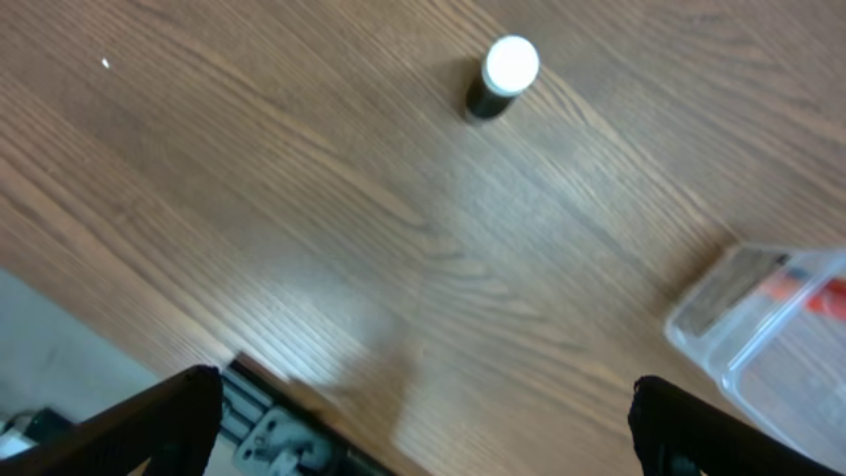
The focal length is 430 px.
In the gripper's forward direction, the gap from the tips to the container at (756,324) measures 6.4 in.
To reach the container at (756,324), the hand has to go right.
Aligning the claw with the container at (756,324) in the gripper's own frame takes 8.8 in right and 4.2 in down.
